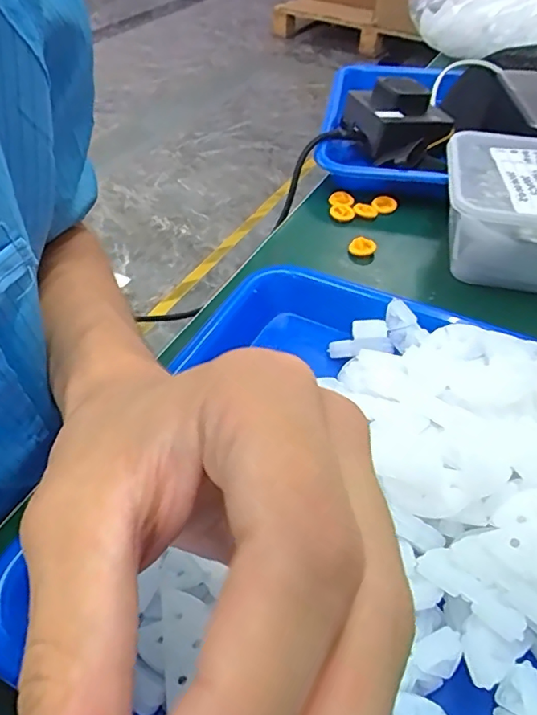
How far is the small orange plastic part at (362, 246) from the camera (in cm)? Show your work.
Endpoints: (347, 247), (377, 247)
True size ≈ 2.2 cm
Apparent size = 377 − 347 = 30 px
Focal length ≈ 530 px
Depth = focal length × true size ÷ apparent size = 530 × 2.2 ÷ 30 = 38.9 cm
